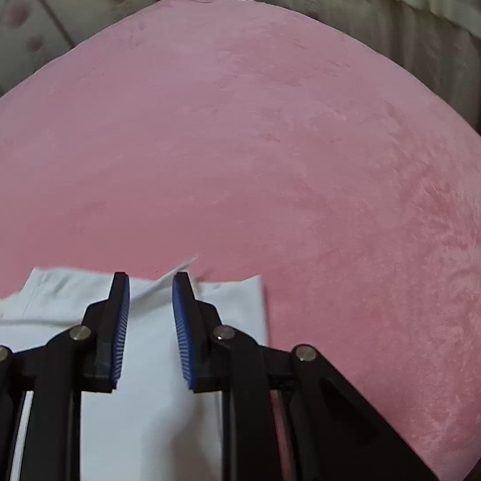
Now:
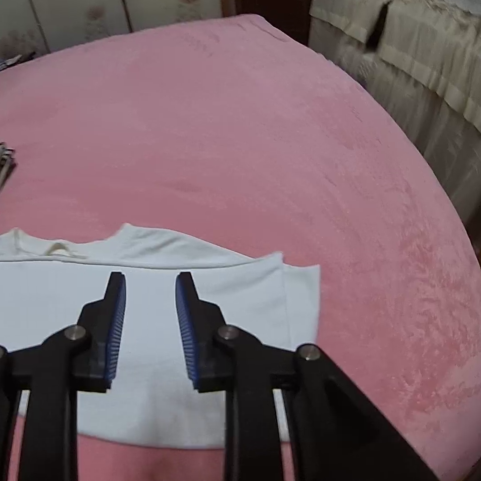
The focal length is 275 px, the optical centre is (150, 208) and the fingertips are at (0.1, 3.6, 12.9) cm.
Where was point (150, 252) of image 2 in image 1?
[52, 298]
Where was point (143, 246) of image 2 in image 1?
[45, 293]
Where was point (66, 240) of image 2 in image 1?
out of view
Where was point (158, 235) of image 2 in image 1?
[55, 276]
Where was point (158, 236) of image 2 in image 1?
[54, 278]
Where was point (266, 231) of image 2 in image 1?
[181, 238]
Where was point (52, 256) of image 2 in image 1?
out of view
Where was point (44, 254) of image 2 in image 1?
out of view
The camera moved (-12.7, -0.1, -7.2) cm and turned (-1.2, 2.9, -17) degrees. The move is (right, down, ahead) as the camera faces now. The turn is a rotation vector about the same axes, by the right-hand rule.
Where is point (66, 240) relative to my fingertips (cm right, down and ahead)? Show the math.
Same point in image 1: out of view, so can't triangulate
Depth ≈ 34.7 cm
Right of the camera ≈ -11.1 cm
Down from the camera ≈ 4.3 cm
Offset = (right, down, depth) − fingertips = (-11.1, 4.3, 34.7) − (0.1, 3.6, 12.9) = (-11.2, 0.7, 21.8) cm
Would closing now pinch that exact spot? no
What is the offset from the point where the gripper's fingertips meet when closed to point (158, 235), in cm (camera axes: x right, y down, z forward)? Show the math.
Same point in image 1: (55, 276)
Lens distortion: small
Without the rotation = (55, 276) rotated by (1.2, -2.9, 17) degrees = (24, 238)
Shift in x = 24 − 158 = -134 px
Pixels from centre = 24 − 150 = -126 px
Depth = (focal length × move right − pixels from centre × move ahead) / shift = (275 × (-12.7) − (-126) × (-7.2)) / (-134) = (-3492.5 − 907.2) / (-134) = -4399.7 / (-134) = 32.8 cm
Right of the camera = (x − centre x) × depth / focal length = (158 − 150) × 32.8 / 275 = 1.0 cm
Down from the camera = (y − centre y) × depth / focal length = (235 − 208) × 32.8 / 275 = 3.2 cm
Offset = (right, down, depth) − fingertips = (1.0, 3.2, 32.8) − (0.1, 3.6, 12.9) = (0.9, -0.4, 19.9) cm
Would closing now pinch that exact spot? no
